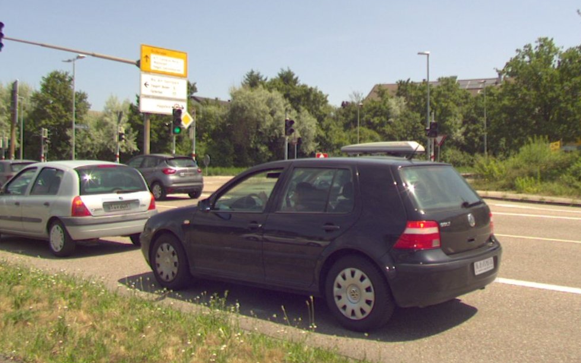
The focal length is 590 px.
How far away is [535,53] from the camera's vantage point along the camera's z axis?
135 feet

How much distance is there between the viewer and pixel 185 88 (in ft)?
96.2

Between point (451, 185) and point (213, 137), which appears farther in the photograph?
point (213, 137)

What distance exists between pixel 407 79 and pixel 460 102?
24.5ft

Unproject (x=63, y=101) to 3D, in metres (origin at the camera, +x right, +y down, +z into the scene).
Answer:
(-22.02, -7.54, 57.62)

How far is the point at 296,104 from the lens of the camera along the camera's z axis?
64.6m

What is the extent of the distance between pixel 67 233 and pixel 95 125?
2081 inches

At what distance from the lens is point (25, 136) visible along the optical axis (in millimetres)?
57985

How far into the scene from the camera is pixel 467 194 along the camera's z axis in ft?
16.8

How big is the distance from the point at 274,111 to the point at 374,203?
59987 millimetres

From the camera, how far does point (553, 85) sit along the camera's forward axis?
36.5 m

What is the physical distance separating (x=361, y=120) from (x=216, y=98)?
1780 cm

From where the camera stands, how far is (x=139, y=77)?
2698 cm

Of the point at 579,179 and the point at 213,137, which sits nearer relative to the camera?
the point at 579,179

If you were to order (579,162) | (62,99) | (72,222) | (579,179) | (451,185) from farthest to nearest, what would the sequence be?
(62,99) > (579,162) > (579,179) > (72,222) > (451,185)

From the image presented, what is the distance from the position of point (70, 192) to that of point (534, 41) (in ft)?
122

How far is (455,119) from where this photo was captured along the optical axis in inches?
2773

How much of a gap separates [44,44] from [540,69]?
29.0 metres

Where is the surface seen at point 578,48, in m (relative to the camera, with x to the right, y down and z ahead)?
(19.29, -8.65, 38.79)

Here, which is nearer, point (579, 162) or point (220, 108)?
point (579, 162)

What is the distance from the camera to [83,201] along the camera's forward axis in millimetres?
8732

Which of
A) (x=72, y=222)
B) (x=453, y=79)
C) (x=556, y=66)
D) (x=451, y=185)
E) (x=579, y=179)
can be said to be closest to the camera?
(x=451, y=185)

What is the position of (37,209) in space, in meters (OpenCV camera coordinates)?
(-3.85, 0.40, 9.14)
